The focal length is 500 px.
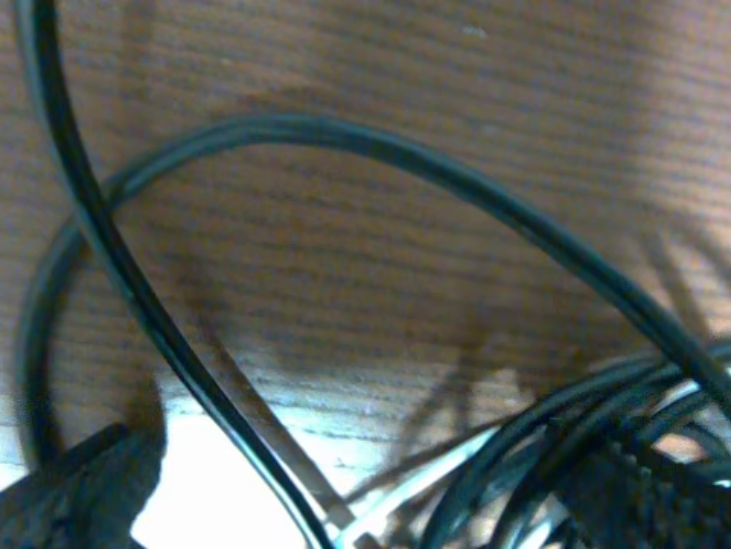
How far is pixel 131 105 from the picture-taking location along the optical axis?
81 mm

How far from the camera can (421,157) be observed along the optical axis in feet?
0.30

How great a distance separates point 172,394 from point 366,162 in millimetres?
58

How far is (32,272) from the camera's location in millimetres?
84

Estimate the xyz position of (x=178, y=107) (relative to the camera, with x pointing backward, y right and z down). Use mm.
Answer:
(-83, -32, -28)

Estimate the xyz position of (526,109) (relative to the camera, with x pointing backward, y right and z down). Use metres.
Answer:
(-0.095, 0.031, -0.032)

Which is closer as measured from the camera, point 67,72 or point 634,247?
point 67,72

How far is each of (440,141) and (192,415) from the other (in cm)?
7.2

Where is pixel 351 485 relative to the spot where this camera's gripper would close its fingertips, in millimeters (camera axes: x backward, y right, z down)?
(-12, 1, 12)

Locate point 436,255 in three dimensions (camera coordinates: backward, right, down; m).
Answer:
(-0.099, 0.014, -0.004)

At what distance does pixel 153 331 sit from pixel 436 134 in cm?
6.4

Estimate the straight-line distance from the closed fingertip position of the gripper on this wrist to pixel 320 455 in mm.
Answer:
11

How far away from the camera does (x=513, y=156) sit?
97 mm

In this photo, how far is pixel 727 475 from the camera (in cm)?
11.3

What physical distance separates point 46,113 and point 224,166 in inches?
1.16

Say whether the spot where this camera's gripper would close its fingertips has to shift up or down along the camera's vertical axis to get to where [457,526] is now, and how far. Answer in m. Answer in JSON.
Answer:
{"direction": "down", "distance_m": 0.024}

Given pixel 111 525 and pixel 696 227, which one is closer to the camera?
pixel 111 525

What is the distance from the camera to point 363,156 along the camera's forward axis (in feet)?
0.30

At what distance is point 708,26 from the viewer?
0.324ft

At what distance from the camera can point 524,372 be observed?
0.11m

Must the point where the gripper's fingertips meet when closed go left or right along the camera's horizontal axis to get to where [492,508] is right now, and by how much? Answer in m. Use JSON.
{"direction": "right", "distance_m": 0.033}

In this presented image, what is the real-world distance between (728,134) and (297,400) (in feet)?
0.35

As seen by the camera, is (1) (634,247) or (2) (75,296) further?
(1) (634,247)

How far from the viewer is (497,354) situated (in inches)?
4.21

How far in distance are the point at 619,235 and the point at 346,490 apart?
8.0cm
